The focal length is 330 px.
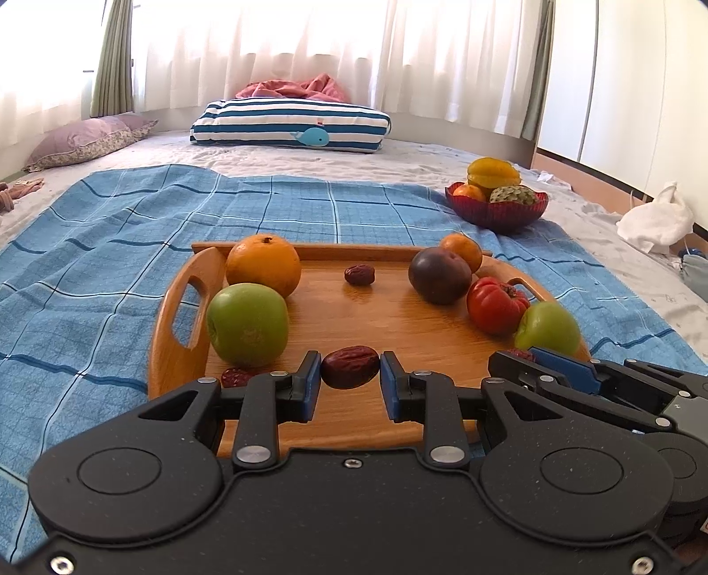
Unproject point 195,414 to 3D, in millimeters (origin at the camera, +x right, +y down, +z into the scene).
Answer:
(-40, 34, 72)

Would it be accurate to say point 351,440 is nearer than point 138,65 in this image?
Yes

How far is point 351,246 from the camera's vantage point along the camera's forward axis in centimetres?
38.3

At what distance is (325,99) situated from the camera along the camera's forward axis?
128.4 centimetres

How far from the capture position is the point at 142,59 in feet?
3.863

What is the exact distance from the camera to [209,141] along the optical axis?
3.423ft

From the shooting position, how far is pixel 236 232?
42.5 centimetres

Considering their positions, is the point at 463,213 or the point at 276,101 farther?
the point at 276,101

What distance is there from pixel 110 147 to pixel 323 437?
1413 mm

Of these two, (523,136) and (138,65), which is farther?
(523,136)

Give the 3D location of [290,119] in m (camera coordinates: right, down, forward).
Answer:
(-0.212, -0.549, 1.030)

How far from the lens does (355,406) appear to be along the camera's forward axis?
0.210 metres

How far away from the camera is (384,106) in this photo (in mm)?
1521

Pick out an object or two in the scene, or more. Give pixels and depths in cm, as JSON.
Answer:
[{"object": "orange", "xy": [263, 264], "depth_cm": 26.5}, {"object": "wooden tray", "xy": [376, 319], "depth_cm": 29.6}, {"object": "green apple", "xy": [247, 324], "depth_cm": 19.8}, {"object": "red date", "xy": [350, 373], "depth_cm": 14.5}]

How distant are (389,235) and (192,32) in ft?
5.337

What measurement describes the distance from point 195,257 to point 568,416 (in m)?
0.311

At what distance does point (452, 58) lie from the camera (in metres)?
1.406

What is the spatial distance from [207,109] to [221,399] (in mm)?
1283
